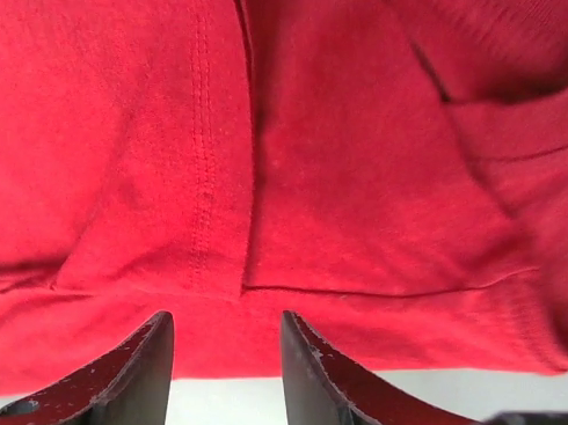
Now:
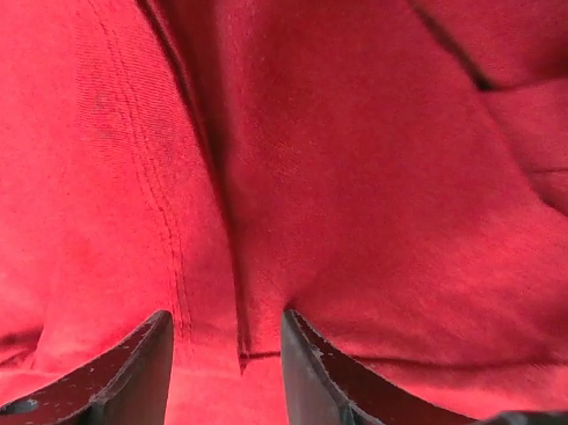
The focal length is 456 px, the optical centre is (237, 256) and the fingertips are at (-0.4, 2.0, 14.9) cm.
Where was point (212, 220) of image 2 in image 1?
[245, 170]
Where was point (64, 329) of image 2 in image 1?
[91, 253]
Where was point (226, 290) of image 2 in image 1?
[243, 228]
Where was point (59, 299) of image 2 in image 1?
[95, 225]
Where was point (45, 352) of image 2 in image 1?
[68, 274]
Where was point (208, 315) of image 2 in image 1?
[223, 247]
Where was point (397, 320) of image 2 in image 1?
[365, 262]
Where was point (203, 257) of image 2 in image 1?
[230, 200]
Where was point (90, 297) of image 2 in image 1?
[122, 226]
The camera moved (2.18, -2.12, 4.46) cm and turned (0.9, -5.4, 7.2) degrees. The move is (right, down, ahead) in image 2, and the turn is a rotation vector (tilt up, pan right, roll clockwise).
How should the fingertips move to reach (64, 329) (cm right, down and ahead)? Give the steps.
Match in image 1: (91, 253)
Lens distortion: small
Without the rotation = (91, 253) rotated by (-0.9, 5.4, -7.2) degrees = (138, 275)
Disparity in x = 138 - 64 = 74 px
Pixels from centre = 138 - 237 = -99 px
Depth = (focal length * move right - pixels from centre * move ahead) / disparity = (456 * 2.18 - (-99) * 4.46) / 74 = (994.08 - (-441.54)) / 74 = 1435.62 / 74 = 19.4 cm
Right of the camera = (x - centre x) * depth / focal length = (64 - 237) * 19.4 / 456 = -7.4 cm
Down from the camera = (y - centre y) * depth / focal length = (329 - 256) * 19.4 / 456 = 3.1 cm
Offset = (right, down, depth) - fingertips = (-7.4, 3.1, 19.4) - (-0.4, 2.0, 14.9) = (-7.0, 1.1, 4.5) cm
Between the fingers? no
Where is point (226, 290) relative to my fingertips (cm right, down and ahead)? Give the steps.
Match in image 1: (243, 228)
Lens distortion: small
Without the rotation = (243, 228) rotated by (-0.9, 5.4, -7.2) degrees = (283, 232)
Disparity in y = 232 - 290 = -58 px
Pixels from centre = 232 - 256 = -24 px
Depth = (focal length * move down - pixels from centre * move ahead) / disparity = (456 * (-2.12) - (-24) * 4.46) / (-58) = (-966.72 - (-107.04)) / (-58) = -859.68 / (-58) = 14.8 cm
Right of the camera = (x - centre x) * depth / focal length = (226 - 237) * 14.8 / 456 = -0.4 cm
Down from the camera = (y - centre y) * depth / focal length = (290 - 256) * 14.8 / 456 = 1.1 cm
Offset = (right, down, depth) - fingertips = (-0.4, 1.1, 14.8) - (-0.4, 2.0, 14.9) = (0.0, -0.9, -0.1) cm
Between the fingers? maybe
